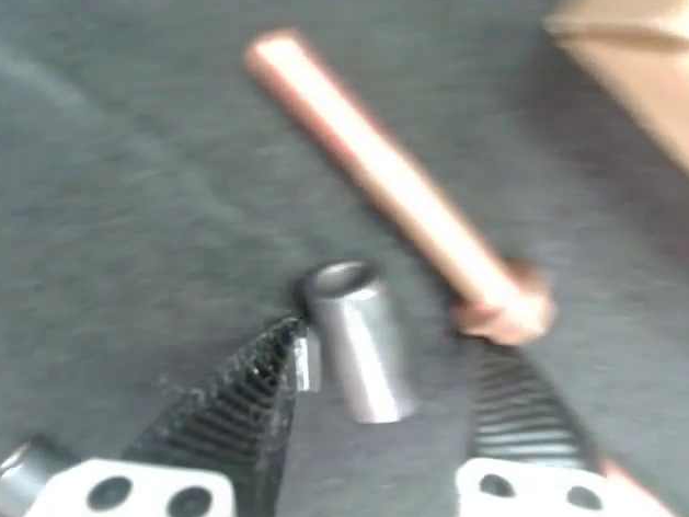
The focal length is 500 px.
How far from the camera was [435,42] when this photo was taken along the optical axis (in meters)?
0.099

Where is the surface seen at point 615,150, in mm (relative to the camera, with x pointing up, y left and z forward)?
(23, -58, 107)

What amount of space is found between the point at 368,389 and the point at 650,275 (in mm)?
72

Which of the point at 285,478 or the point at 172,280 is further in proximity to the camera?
the point at 285,478

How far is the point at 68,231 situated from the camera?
0.118 metres

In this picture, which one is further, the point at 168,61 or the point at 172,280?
the point at 172,280

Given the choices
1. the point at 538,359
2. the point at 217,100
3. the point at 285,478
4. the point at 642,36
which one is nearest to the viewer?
the point at 642,36

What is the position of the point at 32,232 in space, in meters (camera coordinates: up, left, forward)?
(0.006, 0.074, 0.118)

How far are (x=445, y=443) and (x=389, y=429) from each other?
0.017 m

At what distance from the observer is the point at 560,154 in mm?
108

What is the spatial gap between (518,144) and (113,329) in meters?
0.109

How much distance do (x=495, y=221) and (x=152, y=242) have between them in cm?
8.1

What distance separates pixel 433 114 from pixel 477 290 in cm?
3.8

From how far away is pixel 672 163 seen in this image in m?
0.108

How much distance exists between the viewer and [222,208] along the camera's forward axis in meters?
0.115

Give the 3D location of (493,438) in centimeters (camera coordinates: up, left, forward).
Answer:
(-3.1, -2.6, 8.8)

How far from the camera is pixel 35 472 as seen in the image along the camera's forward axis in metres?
0.136

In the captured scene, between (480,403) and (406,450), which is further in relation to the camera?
(406,450)

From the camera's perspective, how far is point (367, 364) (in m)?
0.119

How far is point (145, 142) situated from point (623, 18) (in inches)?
3.77

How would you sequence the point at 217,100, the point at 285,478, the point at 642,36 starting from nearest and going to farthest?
the point at 642,36 < the point at 217,100 < the point at 285,478

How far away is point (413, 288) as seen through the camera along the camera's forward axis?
12.2cm

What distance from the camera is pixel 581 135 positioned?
0.348 feet
